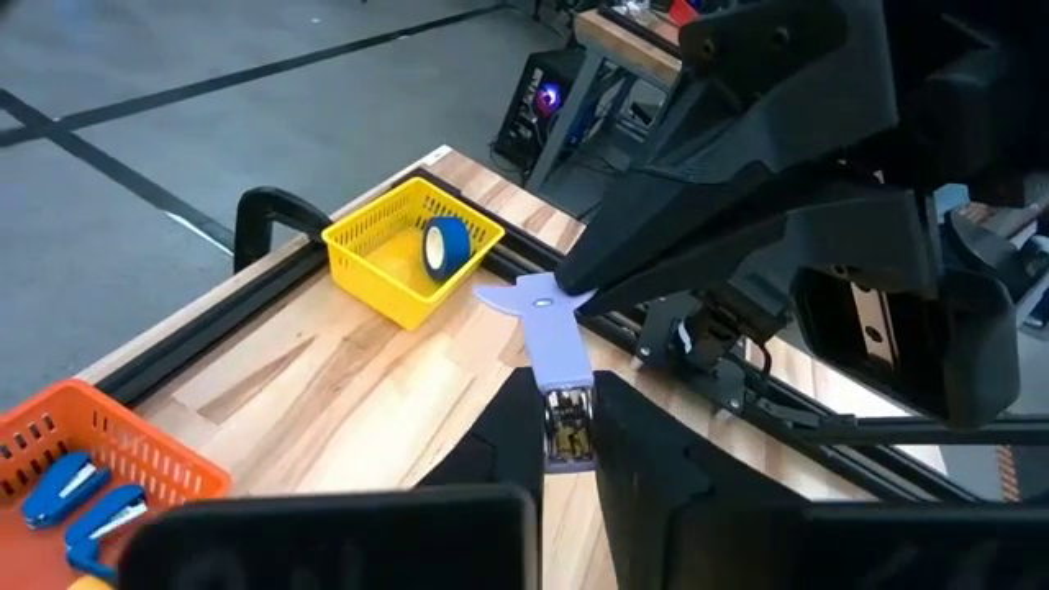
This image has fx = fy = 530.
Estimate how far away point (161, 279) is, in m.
1.393
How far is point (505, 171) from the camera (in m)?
2.380
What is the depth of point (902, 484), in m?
0.570
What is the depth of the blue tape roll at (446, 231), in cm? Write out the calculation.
True size ≈ 4.6 cm
Edges: (423, 249), (469, 249)
Size in the image = 469 − 423 = 46 px
Depth = focal length × true size ÷ size in the image = 530 × 4.6 ÷ 46 = 53.0 cm
